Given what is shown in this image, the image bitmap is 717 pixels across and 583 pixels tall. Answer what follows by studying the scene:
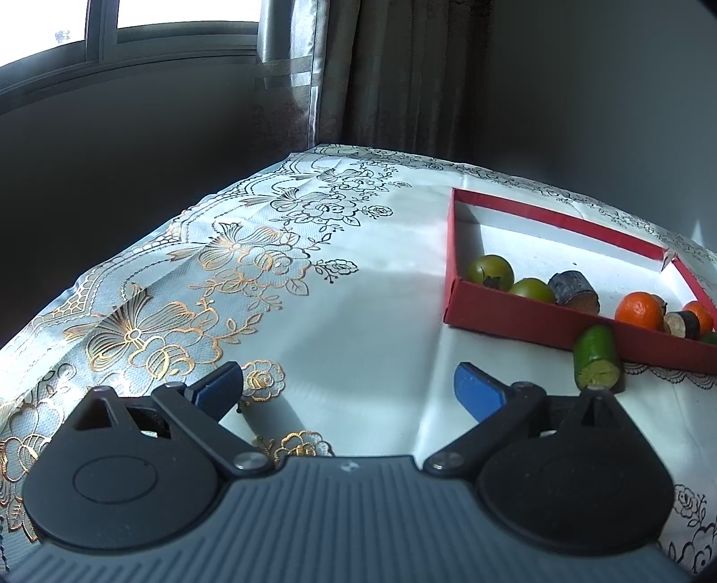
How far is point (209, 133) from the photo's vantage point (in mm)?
636

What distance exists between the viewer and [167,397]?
8.5 centimetres

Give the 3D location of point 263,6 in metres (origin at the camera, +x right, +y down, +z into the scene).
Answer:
(-0.187, -0.610, 0.524)

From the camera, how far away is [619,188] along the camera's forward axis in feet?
2.84

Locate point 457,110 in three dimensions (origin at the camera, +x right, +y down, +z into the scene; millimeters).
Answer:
(387, -620, 1029)

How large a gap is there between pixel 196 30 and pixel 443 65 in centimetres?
67.3

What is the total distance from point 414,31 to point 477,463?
3.048 feet

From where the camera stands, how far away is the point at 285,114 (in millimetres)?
635

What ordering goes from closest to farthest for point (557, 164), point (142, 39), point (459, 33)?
point (142, 39) → point (459, 33) → point (557, 164)

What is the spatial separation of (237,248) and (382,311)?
132mm

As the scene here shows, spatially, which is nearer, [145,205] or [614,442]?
[614,442]

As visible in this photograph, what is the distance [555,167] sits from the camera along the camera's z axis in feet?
3.32

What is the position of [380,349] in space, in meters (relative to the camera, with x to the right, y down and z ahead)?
(0.018, 0.036, 0.183)

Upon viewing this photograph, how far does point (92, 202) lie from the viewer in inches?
20.06

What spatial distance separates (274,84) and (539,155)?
971 millimetres

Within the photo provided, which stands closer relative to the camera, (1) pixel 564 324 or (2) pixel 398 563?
(2) pixel 398 563

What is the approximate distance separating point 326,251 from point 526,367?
6.82 inches

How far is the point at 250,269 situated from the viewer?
9.42 inches

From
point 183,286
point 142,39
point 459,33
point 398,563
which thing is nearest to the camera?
point 398,563

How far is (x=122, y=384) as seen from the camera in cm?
14.1

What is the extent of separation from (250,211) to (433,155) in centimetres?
77.3

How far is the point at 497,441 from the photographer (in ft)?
0.22
